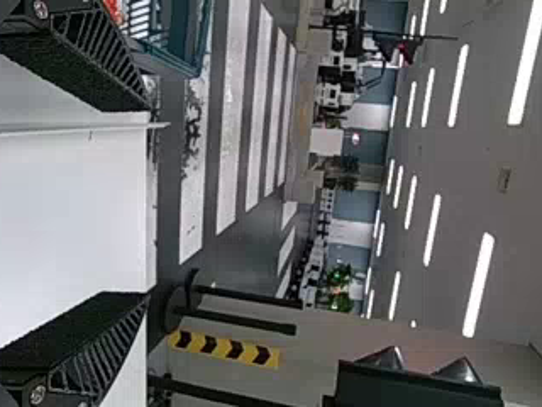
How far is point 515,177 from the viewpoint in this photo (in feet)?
11.319

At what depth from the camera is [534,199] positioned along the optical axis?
305.4cm

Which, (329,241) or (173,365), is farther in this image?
(329,241)

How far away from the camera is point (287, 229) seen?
7.648 metres

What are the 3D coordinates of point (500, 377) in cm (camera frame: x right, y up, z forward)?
(154.6, -117.2, 242.1)

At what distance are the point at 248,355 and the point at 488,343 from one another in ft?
6.193

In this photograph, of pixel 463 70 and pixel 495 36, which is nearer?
pixel 495 36

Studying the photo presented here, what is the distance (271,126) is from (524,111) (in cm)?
286.1

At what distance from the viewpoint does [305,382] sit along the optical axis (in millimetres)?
2407

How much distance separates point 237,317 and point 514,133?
324.2 centimetres

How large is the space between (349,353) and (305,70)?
5.523 meters

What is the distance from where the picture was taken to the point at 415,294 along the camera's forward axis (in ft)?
22.224

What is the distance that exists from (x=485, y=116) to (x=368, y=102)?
8.437 m

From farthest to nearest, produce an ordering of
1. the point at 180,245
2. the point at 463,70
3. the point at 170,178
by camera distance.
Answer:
1. the point at 463,70
2. the point at 180,245
3. the point at 170,178

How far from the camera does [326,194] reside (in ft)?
45.106

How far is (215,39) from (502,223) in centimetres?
320.8

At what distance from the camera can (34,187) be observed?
420mm

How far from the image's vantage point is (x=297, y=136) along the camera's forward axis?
6966mm

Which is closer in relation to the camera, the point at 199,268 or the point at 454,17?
the point at 199,268

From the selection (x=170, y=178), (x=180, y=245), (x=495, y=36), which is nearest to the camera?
(x=170, y=178)

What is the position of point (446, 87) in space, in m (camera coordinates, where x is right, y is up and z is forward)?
(3.183, 2.111, 6.549)

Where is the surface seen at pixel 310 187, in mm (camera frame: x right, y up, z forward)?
(756, 306, 6947)

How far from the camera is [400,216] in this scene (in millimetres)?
9481
